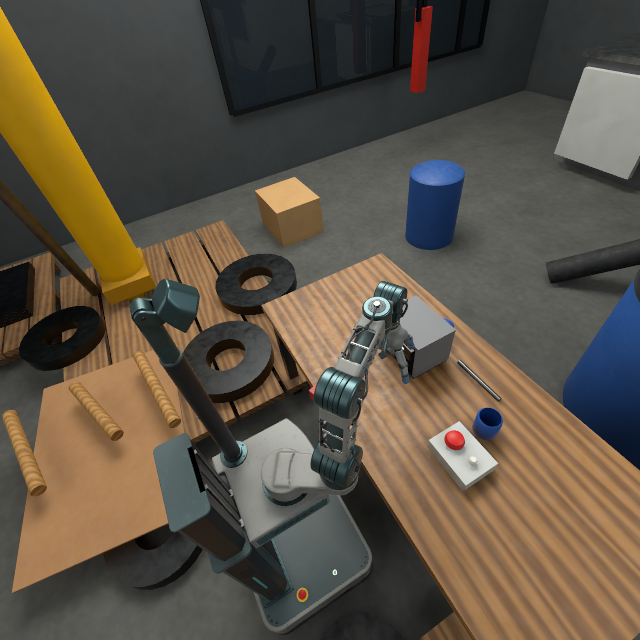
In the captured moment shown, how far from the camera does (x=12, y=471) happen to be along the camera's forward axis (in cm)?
227.8

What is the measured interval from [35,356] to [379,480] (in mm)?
2561

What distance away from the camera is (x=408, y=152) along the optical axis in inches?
188.54

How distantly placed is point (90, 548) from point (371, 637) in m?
1.35

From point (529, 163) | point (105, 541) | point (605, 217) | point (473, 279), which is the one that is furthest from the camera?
point (529, 163)

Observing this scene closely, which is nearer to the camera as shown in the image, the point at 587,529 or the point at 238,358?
the point at 587,529

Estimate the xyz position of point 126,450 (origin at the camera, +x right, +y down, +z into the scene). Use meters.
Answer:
(-1.098, 0.741, 2.085)

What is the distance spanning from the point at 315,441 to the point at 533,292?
204.1 cm

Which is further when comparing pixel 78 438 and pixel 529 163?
pixel 529 163

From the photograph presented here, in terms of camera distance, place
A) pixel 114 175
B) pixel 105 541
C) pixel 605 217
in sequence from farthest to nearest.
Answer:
pixel 114 175 → pixel 605 217 → pixel 105 541

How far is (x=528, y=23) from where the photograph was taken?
5.19 meters

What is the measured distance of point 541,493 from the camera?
1.19m

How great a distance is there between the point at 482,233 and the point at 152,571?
3.50 m

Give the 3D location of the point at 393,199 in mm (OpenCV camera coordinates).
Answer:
(805, -1320, 4024)

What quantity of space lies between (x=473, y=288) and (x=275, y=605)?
2.48 meters

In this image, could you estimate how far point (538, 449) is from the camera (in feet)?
4.20

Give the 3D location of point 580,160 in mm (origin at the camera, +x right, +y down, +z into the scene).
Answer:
(2724, -1668, 3841)

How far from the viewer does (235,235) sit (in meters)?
3.85

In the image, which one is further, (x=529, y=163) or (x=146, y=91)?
(x=529, y=163)

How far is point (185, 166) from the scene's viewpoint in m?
4.18

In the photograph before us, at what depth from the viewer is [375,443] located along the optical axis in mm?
1356

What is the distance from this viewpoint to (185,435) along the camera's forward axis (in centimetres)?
92.7

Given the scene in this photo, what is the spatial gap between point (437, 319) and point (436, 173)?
77.67 inches
